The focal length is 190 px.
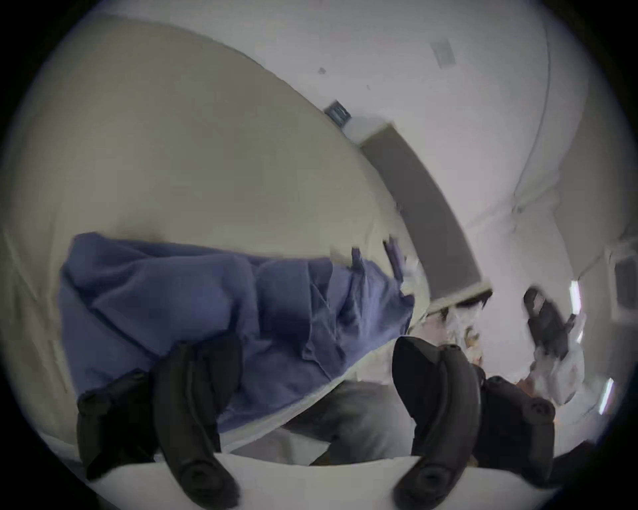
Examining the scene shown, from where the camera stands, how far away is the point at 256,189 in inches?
8.05

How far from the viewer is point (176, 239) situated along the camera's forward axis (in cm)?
11.3

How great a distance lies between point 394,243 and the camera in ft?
2.25

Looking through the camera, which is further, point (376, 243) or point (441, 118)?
point (441, 118)

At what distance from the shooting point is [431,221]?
2.773 ft

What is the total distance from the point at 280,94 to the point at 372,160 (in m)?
0.80

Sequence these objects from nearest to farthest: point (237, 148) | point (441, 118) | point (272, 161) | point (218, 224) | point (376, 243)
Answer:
point (218, 224) < point (237, 148) < point (272, 161) < point (376, 243) < point (441, 118)

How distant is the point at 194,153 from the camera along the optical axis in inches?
5.75

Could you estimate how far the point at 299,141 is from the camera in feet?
1.22

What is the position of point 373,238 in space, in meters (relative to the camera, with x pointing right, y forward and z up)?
(0.149, 0.500, 0.048)

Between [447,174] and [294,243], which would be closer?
[294,243]

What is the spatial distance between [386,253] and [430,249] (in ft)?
1.42

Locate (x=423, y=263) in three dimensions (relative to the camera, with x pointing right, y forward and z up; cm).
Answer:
(51.0, 83.8, -3.9)

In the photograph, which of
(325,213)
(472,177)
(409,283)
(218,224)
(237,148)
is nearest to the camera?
(218,224)

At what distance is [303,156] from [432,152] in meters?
1.73

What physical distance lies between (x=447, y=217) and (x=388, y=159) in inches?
20.33

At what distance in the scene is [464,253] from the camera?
0.73m

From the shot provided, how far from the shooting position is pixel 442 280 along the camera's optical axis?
774mm

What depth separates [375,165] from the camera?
107.6 centimetres

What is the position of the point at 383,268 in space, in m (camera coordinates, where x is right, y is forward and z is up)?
(0.172, 0.483, -0.034)

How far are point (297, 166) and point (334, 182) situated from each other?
13.7cm

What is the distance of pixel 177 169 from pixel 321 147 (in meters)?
0.43

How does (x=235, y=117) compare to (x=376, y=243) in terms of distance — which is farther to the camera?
(x=376, y=243)
